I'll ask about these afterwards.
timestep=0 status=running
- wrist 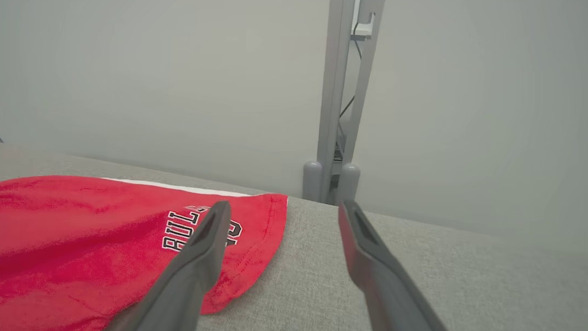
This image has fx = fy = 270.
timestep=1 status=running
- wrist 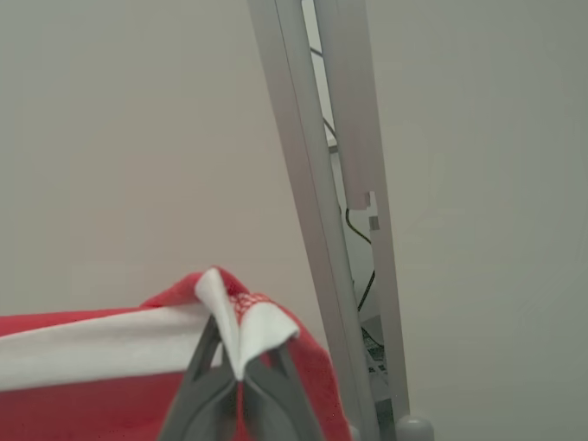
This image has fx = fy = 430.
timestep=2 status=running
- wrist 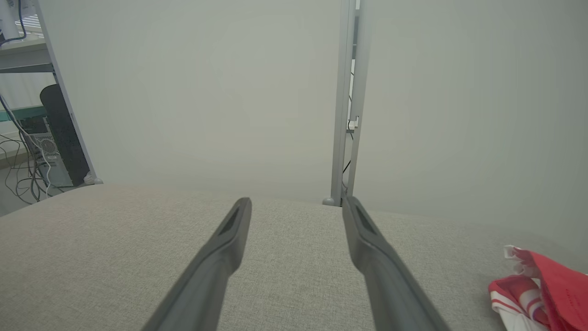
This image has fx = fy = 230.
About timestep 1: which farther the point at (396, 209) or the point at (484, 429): The point at (484, 429)
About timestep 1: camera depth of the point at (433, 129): 31.3 cm
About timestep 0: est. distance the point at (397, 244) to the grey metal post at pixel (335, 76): 26.4 cm
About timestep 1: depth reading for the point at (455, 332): 38.2 cm
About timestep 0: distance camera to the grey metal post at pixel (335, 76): 41.7 cm
